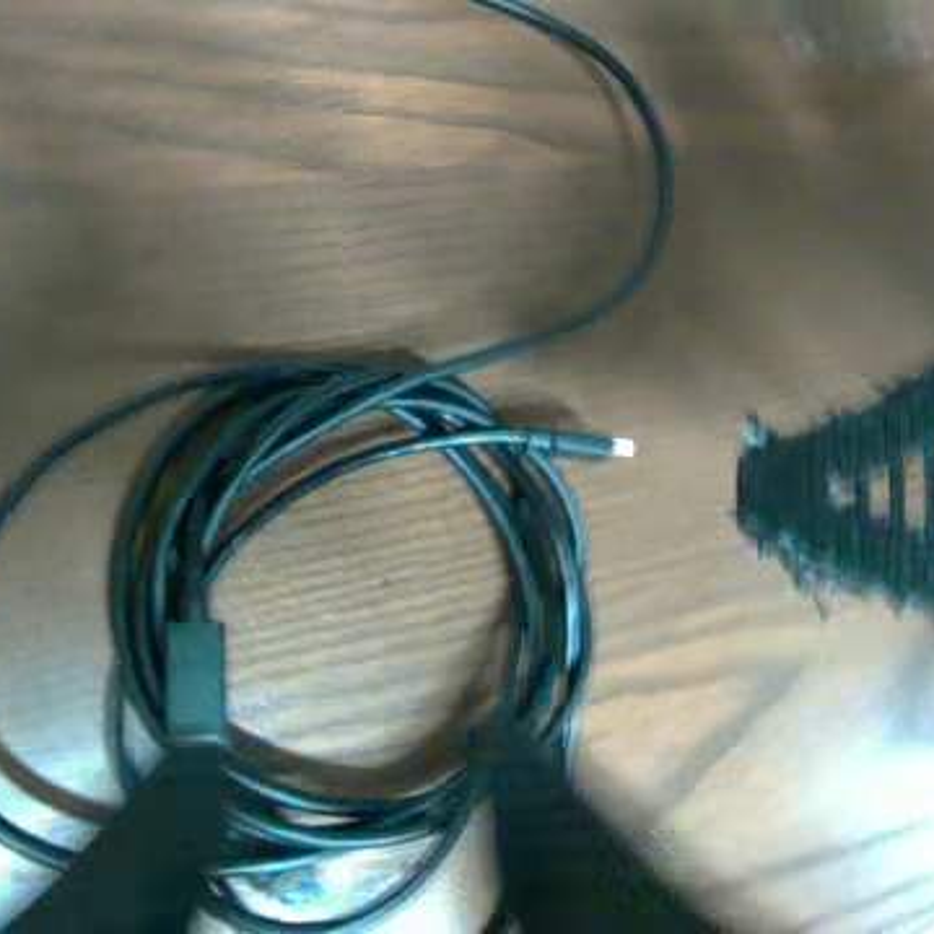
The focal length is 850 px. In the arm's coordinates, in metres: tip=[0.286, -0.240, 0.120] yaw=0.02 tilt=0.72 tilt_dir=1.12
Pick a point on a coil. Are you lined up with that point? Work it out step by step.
Coil: pixel (551, 598)
Going straight down, the gripper lands at: (158, 680)
Gap right in the picture ≈ 0.115 m
Gap up in the picture ≈ 0.022 m
Picture right, in the arm's axes = (cos(yaw), sin(yaw)) = (cos(0.02), sin(0.02)) = (1.000, 0.020)
Picture up, in the arm's axes = (-sin(yaw), cos(yaw)) = (-0.020, 1.000)
Move = gap right × picture right + gap up × picture up = 0.115 × (1.000, 0.020) + 0.022 × (-0.020, 1.000) = (0.115, 0.024) m
New position = tip + move = (0.286, -0.240) + (0.115, 0.024) = (0.401, -0.216) m
Distance to move = √(0.115² + 0.024²) = 0.117 m
Lined up (within 0.02 m)? 0.117 ≥ 0.02, so no
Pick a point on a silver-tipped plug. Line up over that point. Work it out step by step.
Silver-tipped plug: pixel (616, 447)
Going straight down, the gripper lands at: (158, 680)
Gap right in the picture ≈ 0.142 m
Gap up in the picture ≈ 0.070 m
Picture right, in the arm's axes = (cos(yaw), sin(yaw)) = (cos(0.02), sin(0.02)) = (1.000, 0.020)
Picture up, in the arm's axes = (-sin(yaw), cos(yaw)) = (-0.020, 1.000)
Move = gap right × picture right + gap up × picture up = 0.142 × (1.000, 0.020) + 0.070 × (-0.020, 1.000) = (0.141, 0.073) m
New position = tip + move = (0.286, -0.240) + (0.141, 0.073) = (0.427, -0.167) m
Distance to move = √(0.141² + 0.073²) = 0.159 m
Lined up before the move (within 0.02 m)? 0.159 ≥ 0.02, so no
